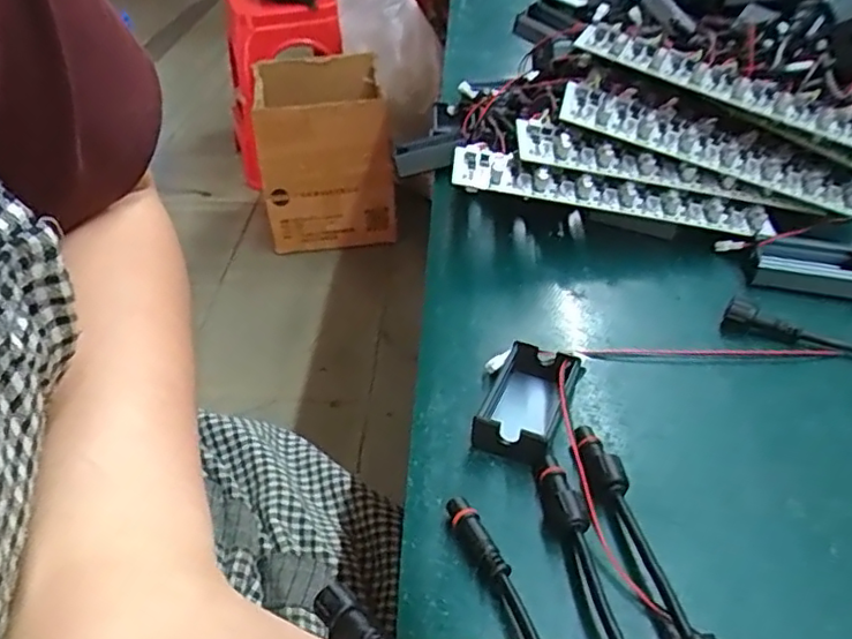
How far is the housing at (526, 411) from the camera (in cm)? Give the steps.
Endpoints: (546, 351), (502, 457)
Actual span ≈ 4.7 cm
Span in pixels = √((546 − 502)² + (457 − 351)²) = 115 px
Focal length ≈ 670 px
Depth = focal length × actual span / span in pixels = 670 × 4.7 / 115 = 27.4 cm
